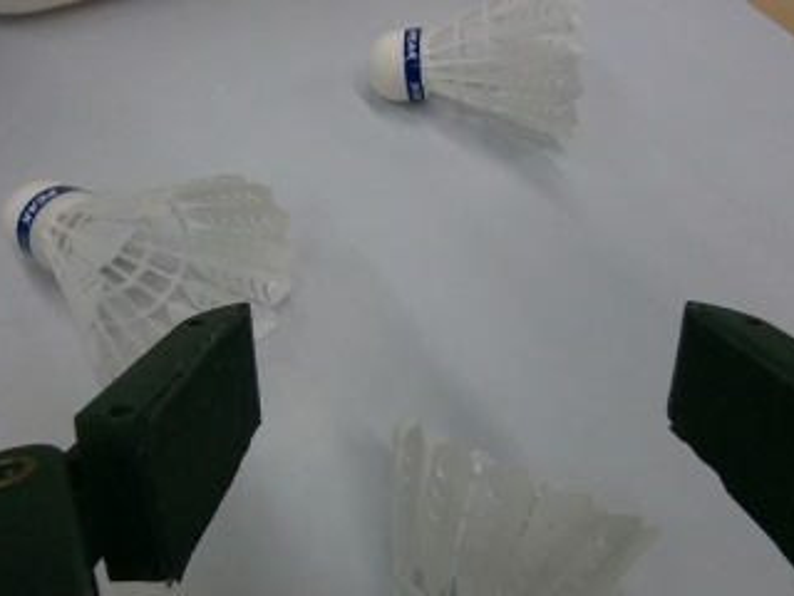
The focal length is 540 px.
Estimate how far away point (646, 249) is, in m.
0.20
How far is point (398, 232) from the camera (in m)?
0.19
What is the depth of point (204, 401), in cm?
7.8
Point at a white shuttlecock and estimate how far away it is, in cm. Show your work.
Position in the image: (497, 58)
Edges: (370, 69), (574, 69)
Span in pixels = 574 - 370 = 204 px
Physical span ~ 7.5 cm
Distance = focal length * physical span / span in pixels = 540 * 7.5 / 204 = 19.9 cm
